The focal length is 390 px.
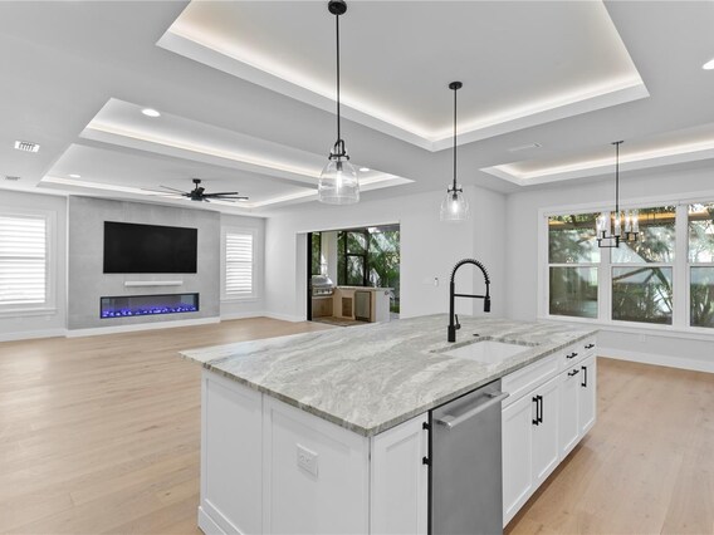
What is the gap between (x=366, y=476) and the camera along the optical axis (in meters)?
1.24

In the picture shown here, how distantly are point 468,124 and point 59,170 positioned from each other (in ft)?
19.6

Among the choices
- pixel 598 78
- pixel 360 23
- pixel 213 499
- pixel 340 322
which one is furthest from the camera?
pixel 340 322

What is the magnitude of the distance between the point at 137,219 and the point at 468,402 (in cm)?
843

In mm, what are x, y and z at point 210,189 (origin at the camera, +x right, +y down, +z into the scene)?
(-2688, -1446, 7375)

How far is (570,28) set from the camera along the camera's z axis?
236 centimetres

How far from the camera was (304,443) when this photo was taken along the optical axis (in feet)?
4.75

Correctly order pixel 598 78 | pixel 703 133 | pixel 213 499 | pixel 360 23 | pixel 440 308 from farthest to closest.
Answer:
pixel 440 308, pixel 703 133, pixel 598 78, pixel 360 23, pixel 213 499

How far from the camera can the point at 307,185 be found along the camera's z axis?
20.2 ft

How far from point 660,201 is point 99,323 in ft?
31.6

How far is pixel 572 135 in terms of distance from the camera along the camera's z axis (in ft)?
12.0

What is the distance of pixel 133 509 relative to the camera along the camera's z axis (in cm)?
225

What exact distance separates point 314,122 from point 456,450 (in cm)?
285

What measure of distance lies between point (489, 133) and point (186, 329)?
7235 mm

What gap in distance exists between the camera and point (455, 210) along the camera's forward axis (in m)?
3.41

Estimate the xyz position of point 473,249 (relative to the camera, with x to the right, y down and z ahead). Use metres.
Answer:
(1.77, -0.27, 5.89)

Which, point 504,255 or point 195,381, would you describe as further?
point 504,255

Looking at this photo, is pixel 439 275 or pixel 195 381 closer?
pixel 195 381

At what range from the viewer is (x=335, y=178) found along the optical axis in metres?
2.34

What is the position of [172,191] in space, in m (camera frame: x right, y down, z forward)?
(-3.07, -1.27, 6.72)

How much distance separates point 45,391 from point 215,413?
11.5 ft

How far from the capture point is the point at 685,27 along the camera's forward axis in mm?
2030

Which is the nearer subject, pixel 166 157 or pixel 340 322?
pixel 166 157
